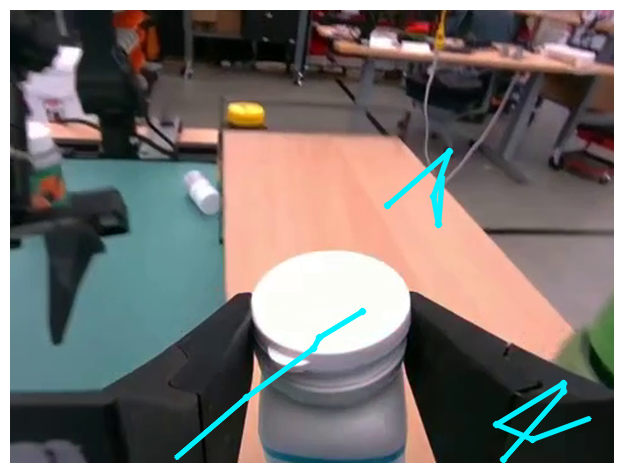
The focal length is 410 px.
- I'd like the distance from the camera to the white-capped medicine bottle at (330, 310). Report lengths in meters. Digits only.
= 0.09
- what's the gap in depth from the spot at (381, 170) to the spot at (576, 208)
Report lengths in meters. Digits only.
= 2.33
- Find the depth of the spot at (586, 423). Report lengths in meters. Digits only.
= 0.05
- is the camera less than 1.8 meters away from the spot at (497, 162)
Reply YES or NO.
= NO.
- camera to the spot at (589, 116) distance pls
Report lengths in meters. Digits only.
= 3.08
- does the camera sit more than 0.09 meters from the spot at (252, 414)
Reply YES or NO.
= YES.
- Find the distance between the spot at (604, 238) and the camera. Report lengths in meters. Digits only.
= 2.43
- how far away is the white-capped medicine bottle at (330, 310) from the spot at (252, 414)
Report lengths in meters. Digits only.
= 0.10
